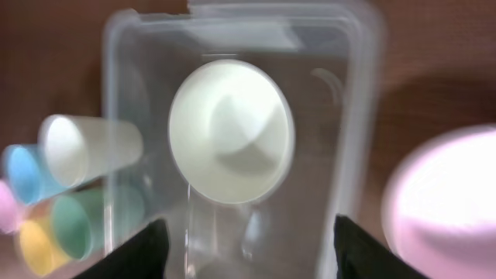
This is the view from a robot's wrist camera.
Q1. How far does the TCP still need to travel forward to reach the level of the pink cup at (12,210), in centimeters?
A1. About 21.2 centimeters

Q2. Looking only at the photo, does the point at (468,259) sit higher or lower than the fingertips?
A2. Lower

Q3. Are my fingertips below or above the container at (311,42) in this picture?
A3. Below

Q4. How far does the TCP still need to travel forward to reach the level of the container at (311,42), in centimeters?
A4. About 16.4 centimeters

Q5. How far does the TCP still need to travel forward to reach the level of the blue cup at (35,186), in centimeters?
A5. About 19.2 centimeters

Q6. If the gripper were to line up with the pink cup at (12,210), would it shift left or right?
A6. Left

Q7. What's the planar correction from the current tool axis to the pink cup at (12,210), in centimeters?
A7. 34.0 centimeters left, then 17.4 centimeters down

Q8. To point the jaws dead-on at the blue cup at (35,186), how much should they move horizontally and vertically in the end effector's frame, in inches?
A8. 10.7 inches left, then 4.7 inches down

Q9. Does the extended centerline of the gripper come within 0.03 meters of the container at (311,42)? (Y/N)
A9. N

